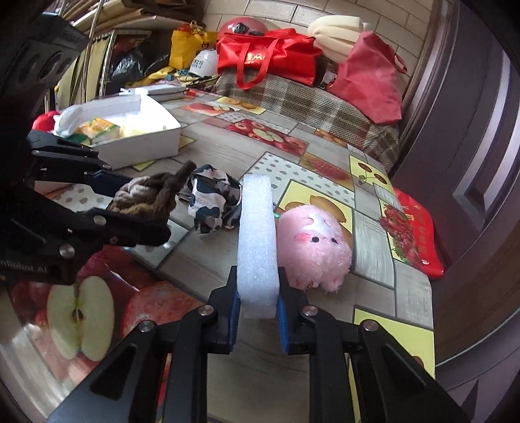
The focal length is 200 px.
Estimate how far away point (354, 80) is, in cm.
47.7
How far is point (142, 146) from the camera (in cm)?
19.5
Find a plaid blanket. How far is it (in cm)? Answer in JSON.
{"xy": [311, 106], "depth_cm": 59.4}
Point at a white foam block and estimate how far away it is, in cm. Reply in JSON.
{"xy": [257, 267], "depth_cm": 9.1}
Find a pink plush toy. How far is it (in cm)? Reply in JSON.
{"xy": [315, 254], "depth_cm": 13.0}
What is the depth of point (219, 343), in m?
0.065
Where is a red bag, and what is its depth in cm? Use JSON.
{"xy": [286, 53], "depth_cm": 49.8}
